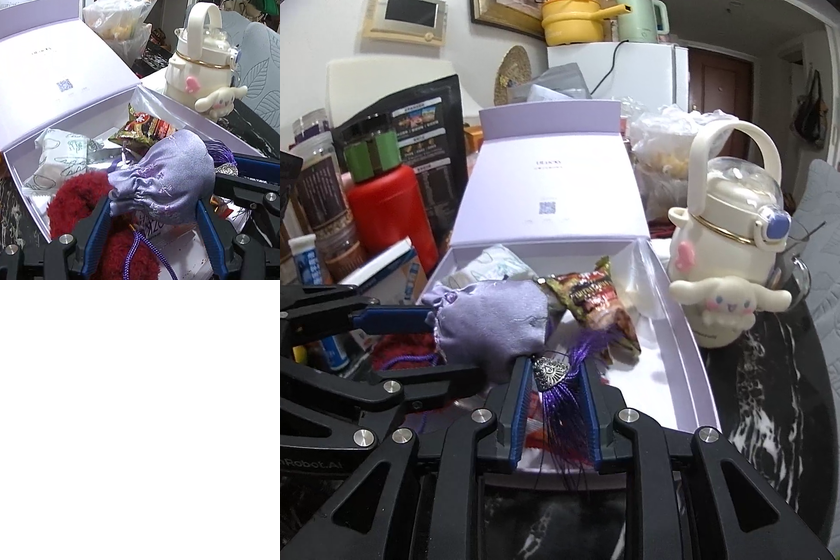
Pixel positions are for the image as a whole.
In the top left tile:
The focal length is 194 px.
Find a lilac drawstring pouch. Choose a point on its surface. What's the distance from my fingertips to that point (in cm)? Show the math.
Where the fingertips would meet: at (151, 201), depth ≈ 13.1 cm
Lilac drawstring pouch: at (169, 174), depth ≈ 10.4 cm
Ahead = object depth - fingertip depth = 10.4 - 13.1 = -2.7 cm
Right of the fingertips ≈ 1.0 cm
Down from the fingertips ≈ -2.2 cm
Total distance = sqrt(ahead^2 + right^2 + down^2) = sqrt((-2.7)^2 + 1.0^2 + (-2.2)^2) = 3.6 cm
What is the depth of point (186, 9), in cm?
155.1
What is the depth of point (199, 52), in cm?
20.6
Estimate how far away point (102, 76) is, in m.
0.26
